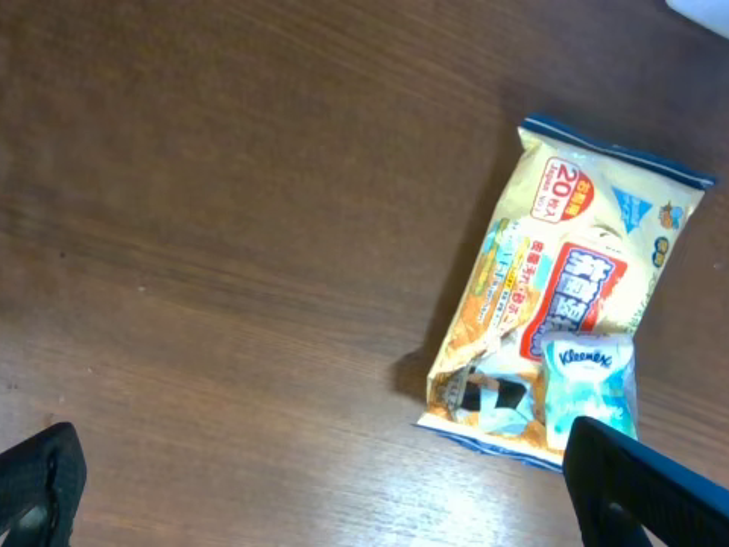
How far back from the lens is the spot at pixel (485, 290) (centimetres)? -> 33.8
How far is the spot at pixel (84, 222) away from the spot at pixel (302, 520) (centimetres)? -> 25.6
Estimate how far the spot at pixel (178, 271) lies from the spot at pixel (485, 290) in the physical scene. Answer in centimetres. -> 20.3
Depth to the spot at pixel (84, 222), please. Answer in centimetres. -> 29.2
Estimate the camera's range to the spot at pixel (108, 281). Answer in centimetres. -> 30.1
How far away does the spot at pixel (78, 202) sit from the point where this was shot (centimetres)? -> 29.0
